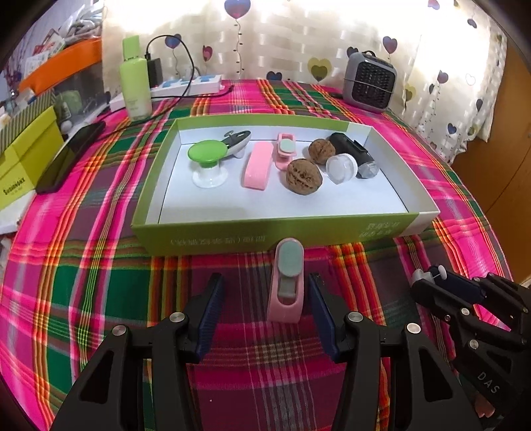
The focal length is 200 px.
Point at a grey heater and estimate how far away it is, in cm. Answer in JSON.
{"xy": [369, 77], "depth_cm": 29.7}
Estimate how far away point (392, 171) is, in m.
0.20
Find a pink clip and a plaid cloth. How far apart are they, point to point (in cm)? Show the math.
Pink clip: at (259, 166), depth ≈ 16.0 cm
Plaid cloth: at (292, 388), depth ≈ 8.8 cm
Difference in the image plane ≈ 14.1 cm
Depth difference = 16.0 − 8.8 = 7.2 cm
Total distance = √(difference in the image plane² + depth difference²) = √(14.1² + 7.2²) = 15.8 cm
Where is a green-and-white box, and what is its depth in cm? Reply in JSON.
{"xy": [231, 225], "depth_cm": 11.0}
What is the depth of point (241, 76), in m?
0.43
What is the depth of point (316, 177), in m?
0.16
